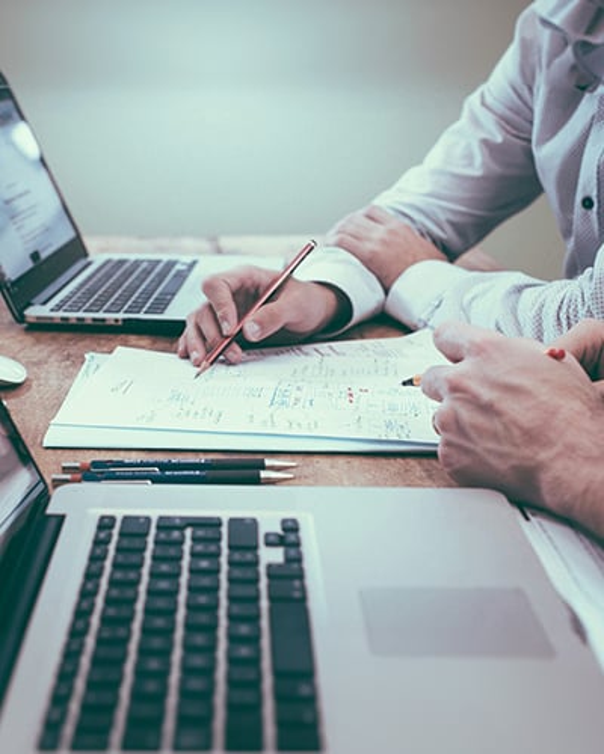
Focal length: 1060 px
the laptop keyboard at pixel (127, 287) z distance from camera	99.4 cm.
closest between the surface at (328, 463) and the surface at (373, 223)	The surface at (328, 463).
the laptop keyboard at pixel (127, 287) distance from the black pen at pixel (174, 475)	35.0 cm.
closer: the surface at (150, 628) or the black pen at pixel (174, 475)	The surface at (150, 628).
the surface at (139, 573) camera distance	59.8 cm.
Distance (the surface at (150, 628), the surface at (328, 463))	19.6 cm.
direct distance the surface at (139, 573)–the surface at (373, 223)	56.7 cm.
